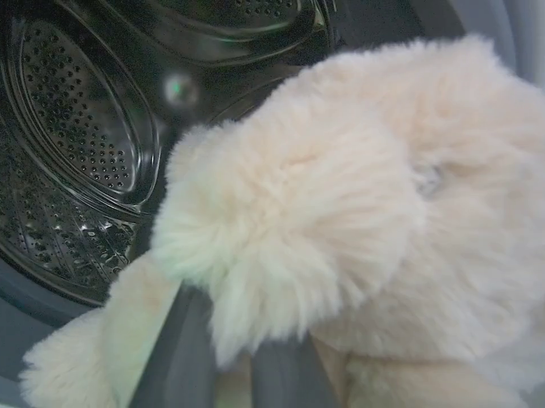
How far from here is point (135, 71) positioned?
38.7cm

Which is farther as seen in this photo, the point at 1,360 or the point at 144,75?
the point at 144,75

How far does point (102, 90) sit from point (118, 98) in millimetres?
25

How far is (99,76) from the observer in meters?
0.380

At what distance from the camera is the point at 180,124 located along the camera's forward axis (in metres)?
0.448

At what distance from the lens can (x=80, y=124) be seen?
406 mm

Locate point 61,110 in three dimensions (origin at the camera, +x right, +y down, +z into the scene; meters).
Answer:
(-0.327, -0.145, 0.388)

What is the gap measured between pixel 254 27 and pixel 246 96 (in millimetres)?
100

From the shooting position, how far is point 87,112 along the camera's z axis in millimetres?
401

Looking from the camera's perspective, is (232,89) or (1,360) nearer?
(1,360)

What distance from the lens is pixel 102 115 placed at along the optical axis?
409mm

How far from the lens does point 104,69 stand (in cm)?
37.7

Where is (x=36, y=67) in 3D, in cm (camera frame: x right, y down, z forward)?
(-33.8, -19.6, 34.9)

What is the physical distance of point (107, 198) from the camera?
1.563 ft

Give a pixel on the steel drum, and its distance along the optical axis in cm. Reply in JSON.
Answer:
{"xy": [49, 141], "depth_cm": 40.2}

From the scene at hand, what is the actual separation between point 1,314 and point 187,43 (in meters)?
0.381

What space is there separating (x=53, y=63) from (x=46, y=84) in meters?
0.032
